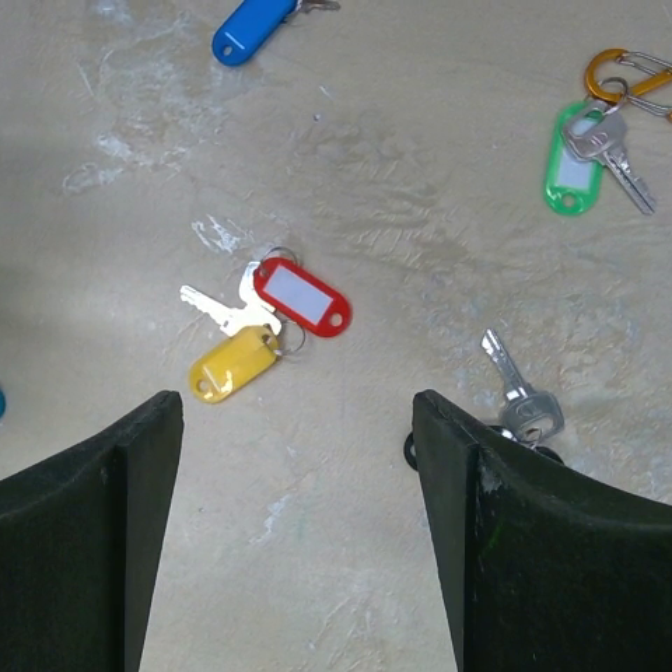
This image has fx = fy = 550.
**Which way, left or right, should the blue-tagged key at (251, 28) be dragged across the image to reach the green-tagged key at (571, 160)?**
right

**From the camera's view, to reach the red-tagged key at (301, 297), which way must the green-tagged key at (571, 160) travel horizontally?**
left

**Look at the green-tagged key at (571, 160): is the yellow-tagged key at (233, 364) to its left or its right in the photo?**
left

